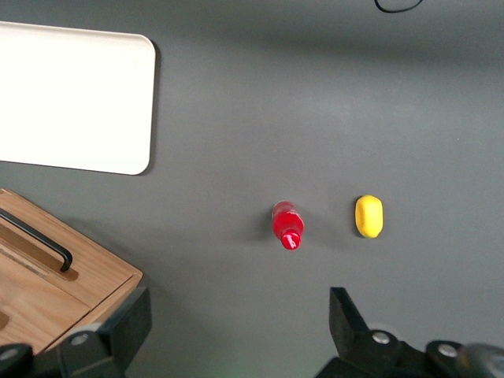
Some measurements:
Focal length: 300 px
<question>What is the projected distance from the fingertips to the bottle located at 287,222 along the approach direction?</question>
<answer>The forward distance from the fingertips along the approach axis to the bottle located at 287,222 is 32.1 centimetres.</answer>
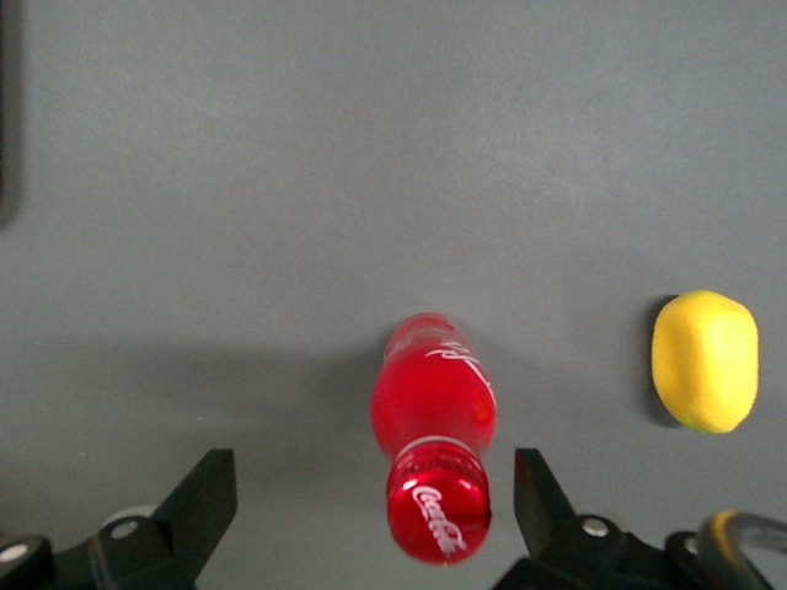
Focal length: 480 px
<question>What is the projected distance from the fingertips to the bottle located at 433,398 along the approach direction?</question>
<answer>The forward distance from the fingertips along the approach axis to the bottle located at 433,398 is 1.1 centimetres.</answer>
